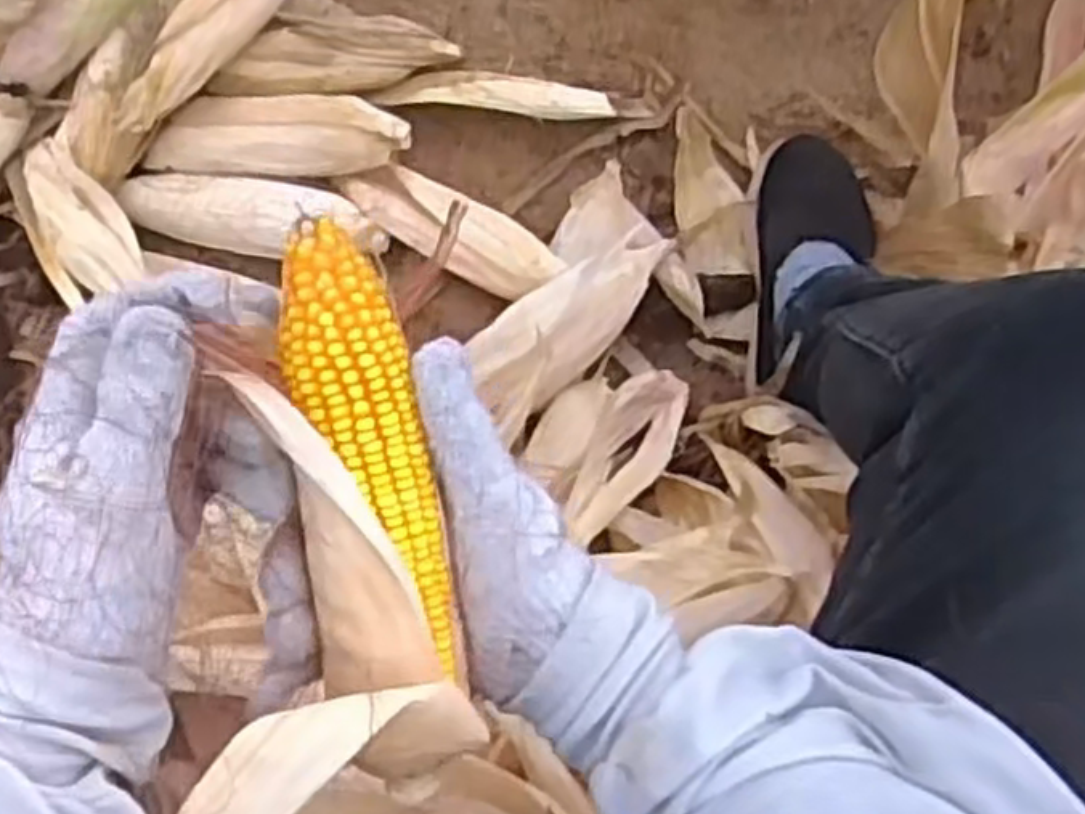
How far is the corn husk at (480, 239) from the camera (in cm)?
89.1
